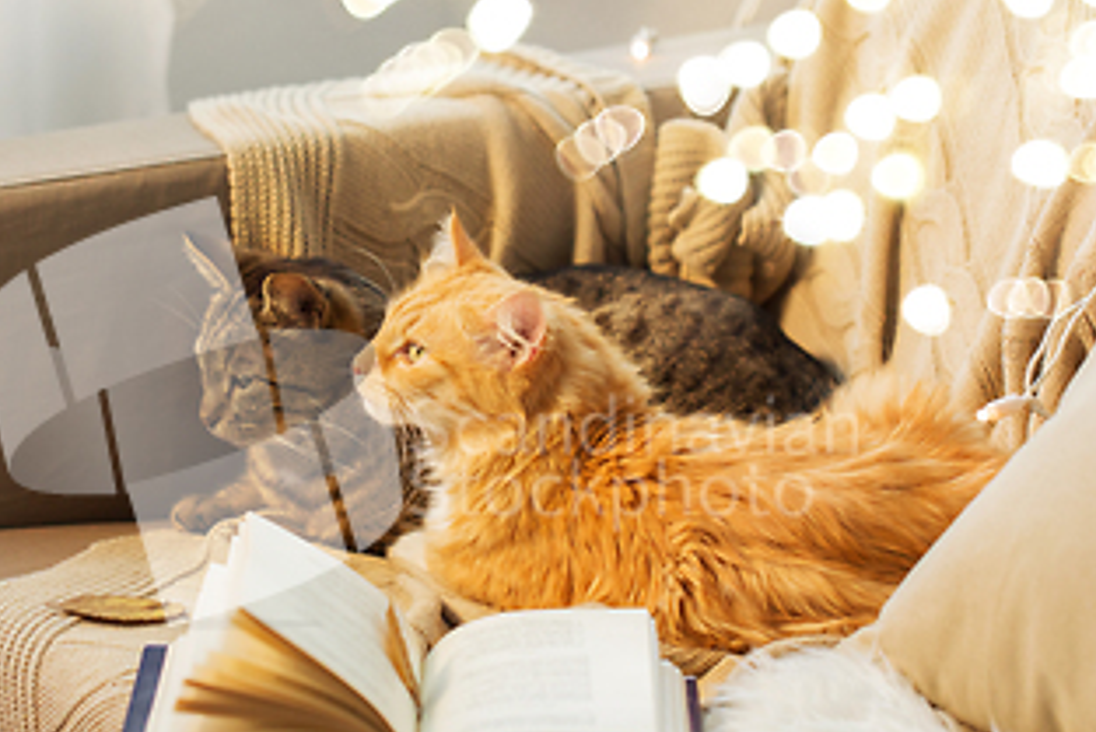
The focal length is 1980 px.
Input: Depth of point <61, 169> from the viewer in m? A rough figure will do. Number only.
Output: 1.3
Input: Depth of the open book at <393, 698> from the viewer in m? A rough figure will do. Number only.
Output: 1.0
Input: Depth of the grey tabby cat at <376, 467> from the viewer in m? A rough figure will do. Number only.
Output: 1.3
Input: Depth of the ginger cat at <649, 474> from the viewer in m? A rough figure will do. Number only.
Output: 1.2
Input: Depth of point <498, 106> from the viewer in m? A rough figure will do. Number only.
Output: 1.5
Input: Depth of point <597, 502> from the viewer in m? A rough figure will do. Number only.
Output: 1.2
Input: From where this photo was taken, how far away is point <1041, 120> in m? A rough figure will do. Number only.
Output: 1.3
